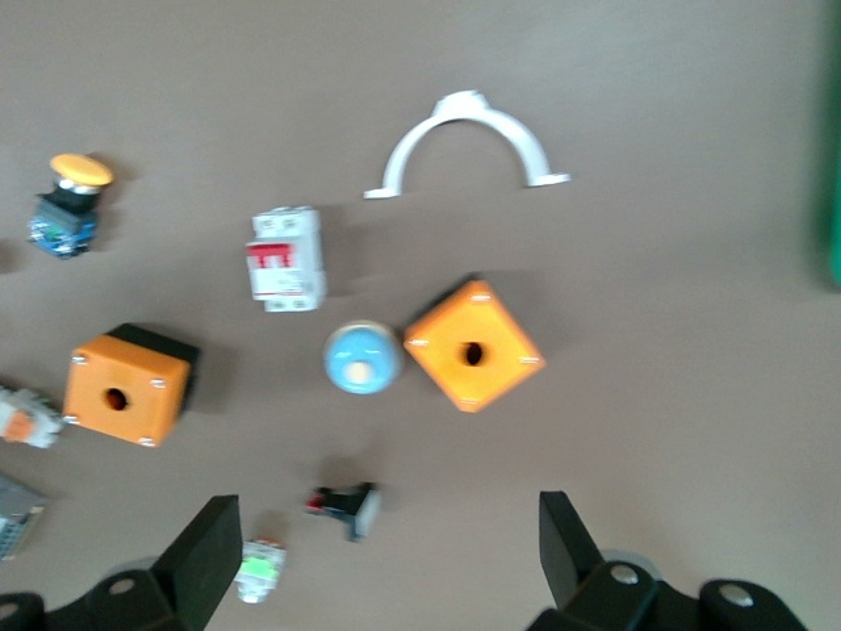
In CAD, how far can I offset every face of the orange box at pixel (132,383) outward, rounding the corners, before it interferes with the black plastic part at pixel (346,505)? 15.0 cm
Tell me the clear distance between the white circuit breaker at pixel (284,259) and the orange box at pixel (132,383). 9.6 cm
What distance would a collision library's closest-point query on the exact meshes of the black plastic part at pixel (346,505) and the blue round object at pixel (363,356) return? 12.0 cm
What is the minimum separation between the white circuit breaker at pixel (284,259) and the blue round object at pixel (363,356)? 3.1 cm
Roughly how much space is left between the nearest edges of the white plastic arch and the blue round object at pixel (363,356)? 10.6 cm
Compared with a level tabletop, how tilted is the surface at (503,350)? 1°
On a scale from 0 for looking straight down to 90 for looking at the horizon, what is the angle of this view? 19°
